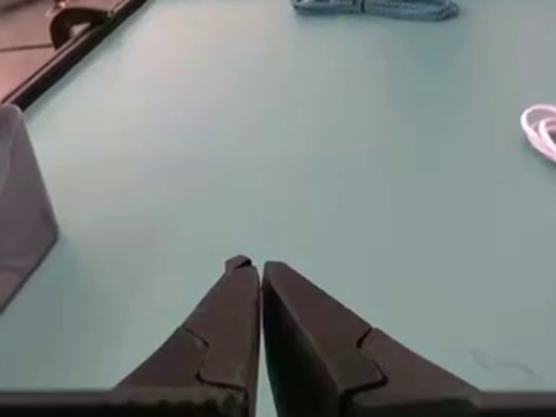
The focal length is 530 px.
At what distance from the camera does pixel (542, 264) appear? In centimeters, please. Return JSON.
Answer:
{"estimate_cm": 23}
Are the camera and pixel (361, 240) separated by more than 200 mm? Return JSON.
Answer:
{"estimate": true}
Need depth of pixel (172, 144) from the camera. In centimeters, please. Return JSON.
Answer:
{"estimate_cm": 36}
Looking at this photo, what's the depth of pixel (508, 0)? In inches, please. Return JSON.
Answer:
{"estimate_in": 18}
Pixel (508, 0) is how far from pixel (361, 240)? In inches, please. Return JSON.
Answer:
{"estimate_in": 12}
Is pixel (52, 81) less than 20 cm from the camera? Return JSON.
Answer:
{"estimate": false}
